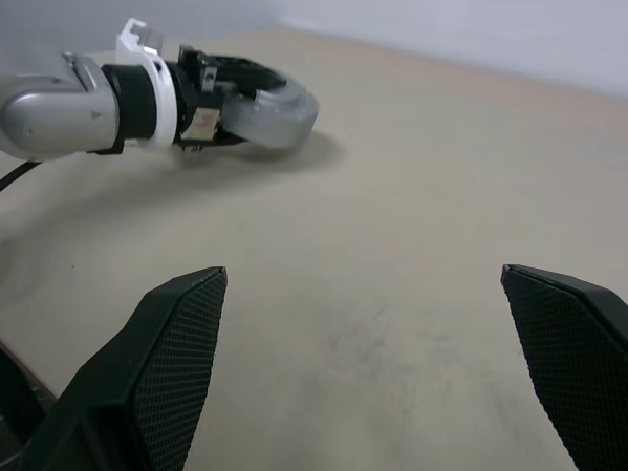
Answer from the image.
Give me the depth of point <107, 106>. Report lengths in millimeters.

240

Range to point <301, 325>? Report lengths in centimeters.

21.0

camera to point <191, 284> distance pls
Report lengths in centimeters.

8.5

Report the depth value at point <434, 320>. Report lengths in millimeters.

213

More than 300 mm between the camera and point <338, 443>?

no

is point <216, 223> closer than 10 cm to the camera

no

